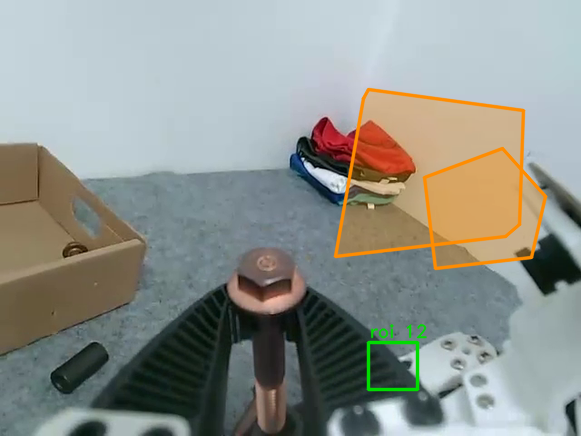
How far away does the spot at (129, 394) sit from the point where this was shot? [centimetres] 8.0
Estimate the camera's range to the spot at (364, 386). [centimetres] 8.4
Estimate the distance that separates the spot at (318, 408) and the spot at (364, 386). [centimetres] 1.1
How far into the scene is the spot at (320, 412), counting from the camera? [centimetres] 7.7
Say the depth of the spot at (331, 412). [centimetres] 7.7
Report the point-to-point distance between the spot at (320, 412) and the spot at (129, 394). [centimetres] 3.7
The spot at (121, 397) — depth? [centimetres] 7.9
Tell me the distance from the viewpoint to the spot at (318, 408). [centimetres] 7.8
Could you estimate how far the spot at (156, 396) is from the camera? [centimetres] 8.1
